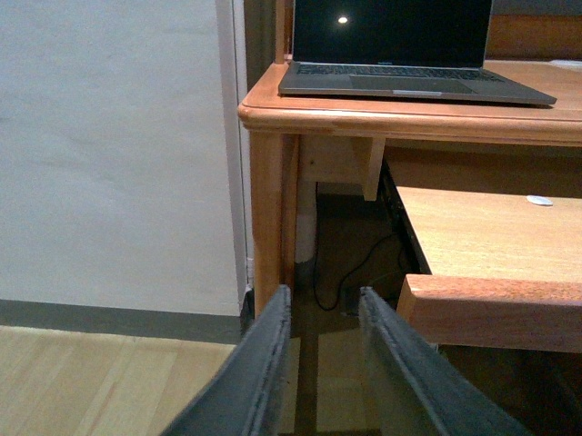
Measured along the approach axis, the fingertips are short of the desk leg at [274, 150] by 11.9 in.
To grasp the desk leg at [274, 150], the jaws have to slide left.
